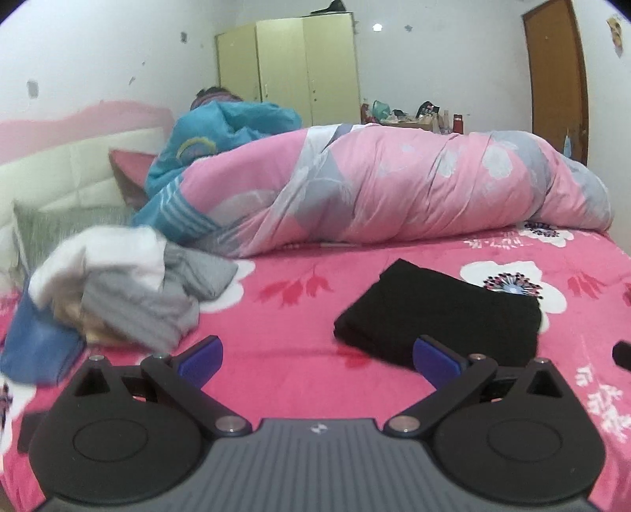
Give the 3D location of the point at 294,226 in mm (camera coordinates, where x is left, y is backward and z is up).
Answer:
(49, -613, 93)

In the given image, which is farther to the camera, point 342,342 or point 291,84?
point 291,84

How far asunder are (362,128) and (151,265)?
1.879ft

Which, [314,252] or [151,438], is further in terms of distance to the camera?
[314,252]

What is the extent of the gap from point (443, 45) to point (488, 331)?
2.516 m

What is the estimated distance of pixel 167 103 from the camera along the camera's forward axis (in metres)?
1.315

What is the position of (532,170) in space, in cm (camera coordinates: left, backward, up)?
(-57.4, -60.3, 26.8)

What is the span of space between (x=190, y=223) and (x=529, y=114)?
2.771 meters

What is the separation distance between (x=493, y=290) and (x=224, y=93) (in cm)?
133.2

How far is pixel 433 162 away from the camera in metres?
0.607

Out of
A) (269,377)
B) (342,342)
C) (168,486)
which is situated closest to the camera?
(168,486)

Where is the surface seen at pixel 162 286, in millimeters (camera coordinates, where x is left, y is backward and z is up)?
(243, -417, -25)

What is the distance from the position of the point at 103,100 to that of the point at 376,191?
1259 mm

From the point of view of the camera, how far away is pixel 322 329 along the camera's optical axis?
42.4 centimetres

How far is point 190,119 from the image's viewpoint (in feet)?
2.153

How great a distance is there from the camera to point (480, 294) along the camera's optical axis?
1.437 ft

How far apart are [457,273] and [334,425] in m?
0.535

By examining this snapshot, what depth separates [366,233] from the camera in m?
0.630

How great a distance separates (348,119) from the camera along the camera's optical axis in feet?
6.199

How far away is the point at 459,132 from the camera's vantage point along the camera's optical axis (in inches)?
72.30

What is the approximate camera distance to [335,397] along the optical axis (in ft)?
1.011

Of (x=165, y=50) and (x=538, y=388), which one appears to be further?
(x=165, y=50)

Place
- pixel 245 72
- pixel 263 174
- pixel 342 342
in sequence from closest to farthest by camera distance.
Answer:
pixel 342 342
pixel 263 174
pixel 245 72
